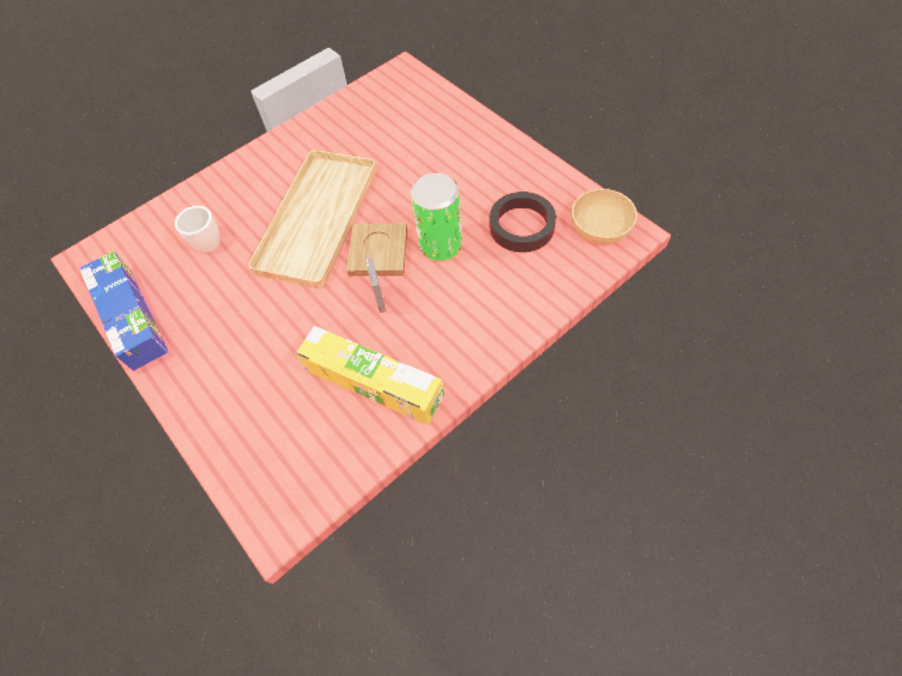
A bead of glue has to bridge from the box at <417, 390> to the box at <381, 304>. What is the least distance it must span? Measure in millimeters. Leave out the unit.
76
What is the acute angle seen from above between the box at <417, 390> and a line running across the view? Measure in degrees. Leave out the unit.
26
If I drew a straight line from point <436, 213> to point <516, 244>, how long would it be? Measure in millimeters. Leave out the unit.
146
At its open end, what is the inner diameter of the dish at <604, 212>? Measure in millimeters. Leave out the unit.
92
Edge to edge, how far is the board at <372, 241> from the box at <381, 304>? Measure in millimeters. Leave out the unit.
17
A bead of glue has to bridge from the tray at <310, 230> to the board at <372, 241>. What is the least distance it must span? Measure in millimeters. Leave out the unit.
7
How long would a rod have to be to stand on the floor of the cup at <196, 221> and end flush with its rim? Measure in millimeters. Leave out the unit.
48
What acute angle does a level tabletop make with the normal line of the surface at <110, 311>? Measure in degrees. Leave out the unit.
90
